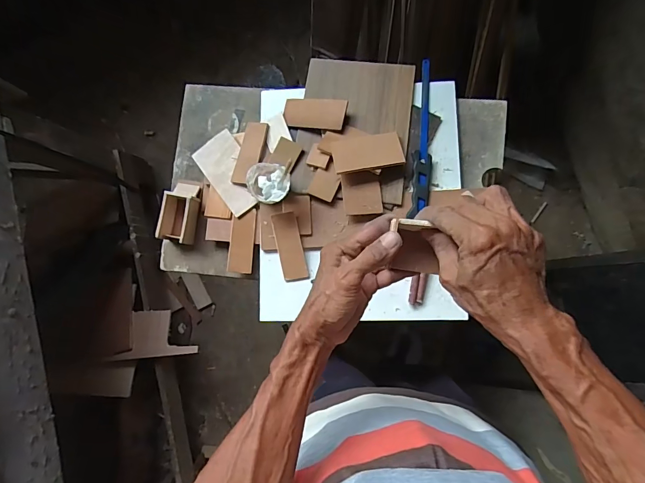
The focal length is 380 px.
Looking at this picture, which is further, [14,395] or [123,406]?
[123,406]

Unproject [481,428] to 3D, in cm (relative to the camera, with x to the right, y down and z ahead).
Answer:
(18.0, 21.2, 43.5)

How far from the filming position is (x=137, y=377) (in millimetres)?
1181

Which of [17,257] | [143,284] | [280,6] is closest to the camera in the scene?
[17,257]

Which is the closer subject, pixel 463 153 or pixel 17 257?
pixel 463 153

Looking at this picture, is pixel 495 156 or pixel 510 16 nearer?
pixel 495 156

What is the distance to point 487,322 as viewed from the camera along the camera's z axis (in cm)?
30.6

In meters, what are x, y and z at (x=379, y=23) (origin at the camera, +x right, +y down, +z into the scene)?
(0.165, -0.628, 1.103)

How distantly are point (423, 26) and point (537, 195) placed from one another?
1.979ft

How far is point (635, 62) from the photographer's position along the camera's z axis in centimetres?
79.8

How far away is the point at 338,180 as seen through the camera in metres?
0.623

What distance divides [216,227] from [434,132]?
1.320 feet

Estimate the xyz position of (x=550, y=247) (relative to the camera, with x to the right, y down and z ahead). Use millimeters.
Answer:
(690, 18, 1158)

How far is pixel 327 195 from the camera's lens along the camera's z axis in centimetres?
62.0

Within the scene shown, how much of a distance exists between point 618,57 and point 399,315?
0.766 m

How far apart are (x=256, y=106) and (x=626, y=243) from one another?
0.968m

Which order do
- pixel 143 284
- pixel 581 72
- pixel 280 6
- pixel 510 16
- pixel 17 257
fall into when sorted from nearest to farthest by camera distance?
1. pixel 17 257
2. pixel 510 16
3. pixel 581 72
4. pixel 143 284
5. pixel 280 6

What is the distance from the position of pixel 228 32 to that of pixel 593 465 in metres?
1.430

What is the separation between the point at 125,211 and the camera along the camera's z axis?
1117 millimetres

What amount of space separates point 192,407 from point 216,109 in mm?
925

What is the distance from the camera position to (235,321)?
1236mm

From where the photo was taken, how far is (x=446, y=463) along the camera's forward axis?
326 mm

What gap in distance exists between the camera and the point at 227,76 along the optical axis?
1.292m
